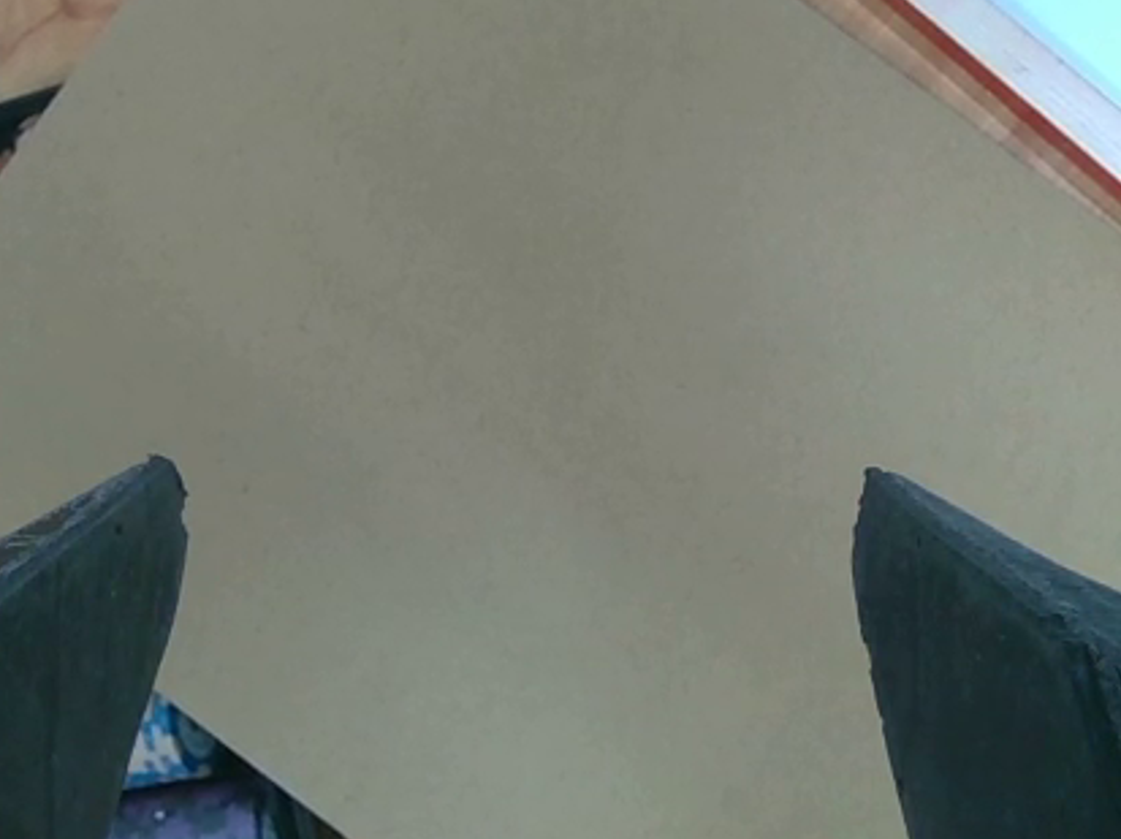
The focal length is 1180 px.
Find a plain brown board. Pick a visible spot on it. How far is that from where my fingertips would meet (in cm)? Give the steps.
Where the fingertips would meet: at (512, 490), depth ≈ 14.9 cm
Plain brown board: at (481, 240), depth ≈ 37.9 cm
Forward = object depth − fingertip depth = 37.9 − 14.9 = 23.0 cm
Right of the fingertips ≈ -1.2 cm
Down from the fingertips ≈ -5.4 cm
Straight-line distance = √(forward² + right² + down²) = √(23.0² + (-1.2)² + (-5.4)²) = 23.7 cm
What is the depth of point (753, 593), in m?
0.375
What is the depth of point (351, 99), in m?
0.380
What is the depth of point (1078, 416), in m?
0.367
